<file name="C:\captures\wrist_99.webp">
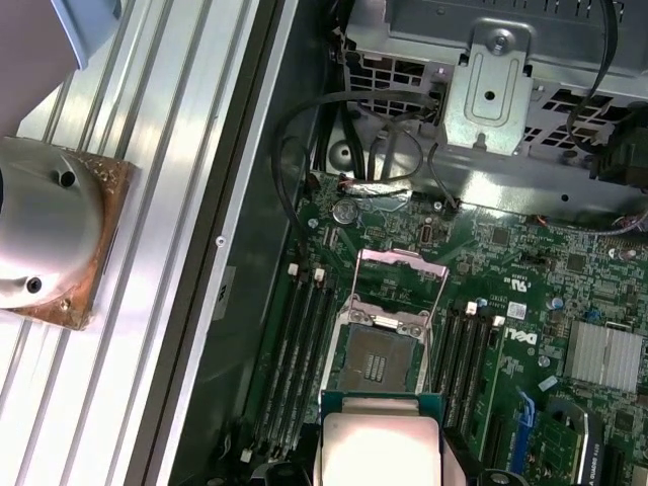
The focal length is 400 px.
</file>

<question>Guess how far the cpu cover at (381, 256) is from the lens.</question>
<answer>312 mm</answer>
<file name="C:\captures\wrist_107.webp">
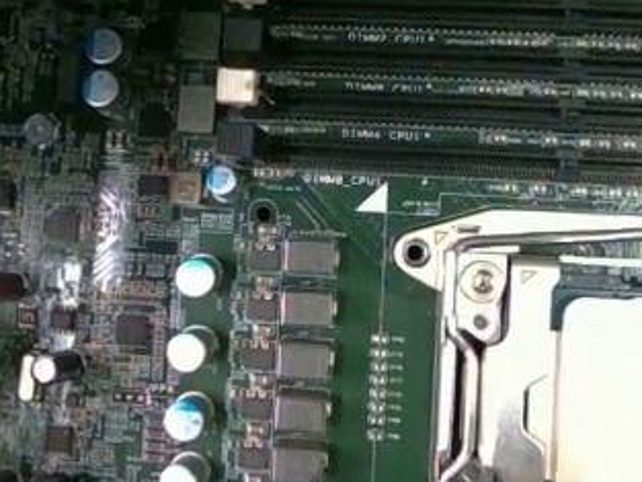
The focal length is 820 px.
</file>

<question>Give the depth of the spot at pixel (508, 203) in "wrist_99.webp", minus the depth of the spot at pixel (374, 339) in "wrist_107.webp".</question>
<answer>151 mm</answer>
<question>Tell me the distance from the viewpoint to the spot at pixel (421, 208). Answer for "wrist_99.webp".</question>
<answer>314 mm</answer>
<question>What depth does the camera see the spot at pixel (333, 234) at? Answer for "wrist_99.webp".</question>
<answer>316 mm</answer>
